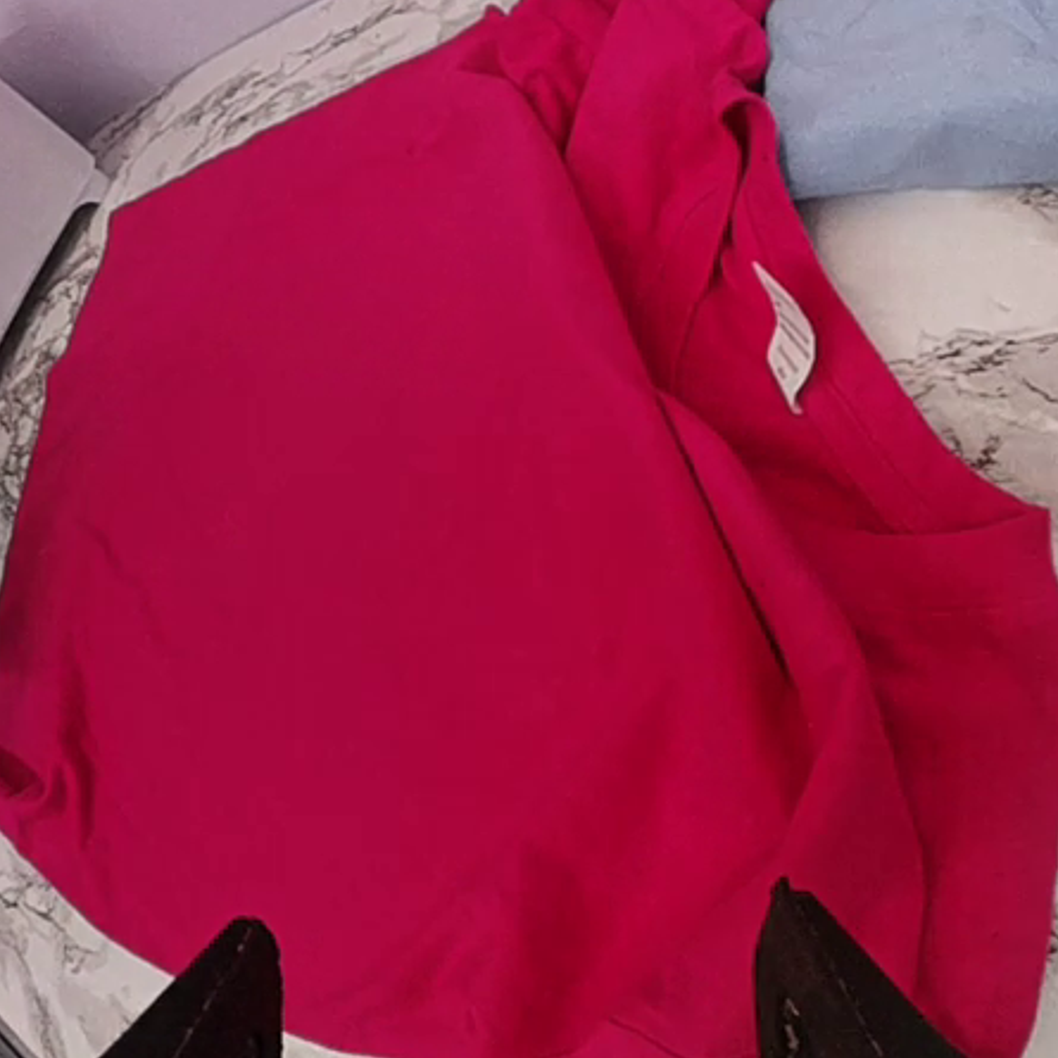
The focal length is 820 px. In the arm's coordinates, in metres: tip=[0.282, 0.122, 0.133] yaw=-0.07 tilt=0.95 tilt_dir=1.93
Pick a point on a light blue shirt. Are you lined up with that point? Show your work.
Light blue shirt: pixel (907, 84)
Spot straight below the gripper: (725, 900)
Error right in the image ≈ 0.095 m
Error up in the image ≈ 0.220 m
Image right, in the arm's axes = (cos(yaw), sin(yaw)) = (cos(-0.07), sin(-0.07)) = (0.998, -0.070)
Image up, in the arm's axes = (-sin(yaw), cos(yaw)) = (0.070, 0.998)
Move = error right × image right + error up × image up = 0.095 × (0.998, -0.070) + 0.220 × (0.070, 0.998) = (0.110, 0.213) m
Goal = tip + move = (0.282, 0.122) + (0.110, 0.213) = (0.392, 0.335) m
Length of the move = √(0.110² + 0.213²) = 0.240 m
Lined up (within 0.02 m)? 0.240 ≥ 0.02, so no
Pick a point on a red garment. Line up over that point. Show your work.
Red garment: pixel (495, 643)
Spot straight below the gripper: (725, 900)
Error right in the image ≈ -0.075 m
Error up in the image ≈ 0.081 m
Image right, in the arm's axes = (cos(yaw), sin(yaw)) = (cos(-0.07), sin(-0.07)) = (0.998, -0.070)
Image up, in the arm's axes = (-sin(yaw), cos(yaw)) = (0.070, 0.998)
Move = error right × image right + error up × image up = -0.075 × (0.998, -0.070) + 0.081 × (0.070, 0.998) = (-0.069, 0.086) m
Goal = tip + move = (0.282, 0.122) + (-0.069, 0.086) = (0.213, 0.208) m
Length of the move = √((-0.069)² + 0.086²) = 0.110 m
Already lined up (within 0.02 m)? 0.110 ≥ 0.02, so no
